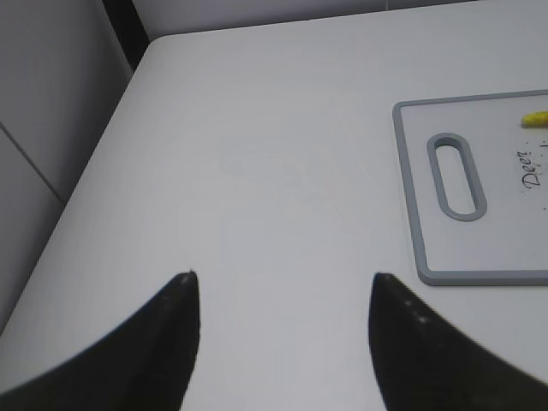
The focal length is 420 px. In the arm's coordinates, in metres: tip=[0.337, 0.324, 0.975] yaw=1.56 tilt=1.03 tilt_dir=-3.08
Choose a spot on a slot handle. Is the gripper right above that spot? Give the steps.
Slot handle: pixel (459, 176)
Going straight down, the gripper lands: below the picture
Gap right in the picture ≈ 0.149 m
Gap up in the picture ≈ 0.221 m
Picture right, in the arm's axes = (cos(yaw), sin(yaw)) = (cos(1.56), sin(1.56)) = (0.011, 1.000)
Picture up, in the arm's axes = (-sin(yaw), cos(yaw)) = (-1.000, 0.011)
Move = gap right × picture right + gap up × picture up = 0.149 × (0.011, 1.000) + 0.221 × (-1.000, 0.011) = (-0.219, 0.151) m
Goal = tip + move = (0.337, 0.324) + (-0.219, 0.151) = (0.118, 0.475) m
Length of the move = √((-0.219)² + 0.151²) = 0.266 m
Lined up (within 0.02 m)? 0.266 ≥ 0.02, so no
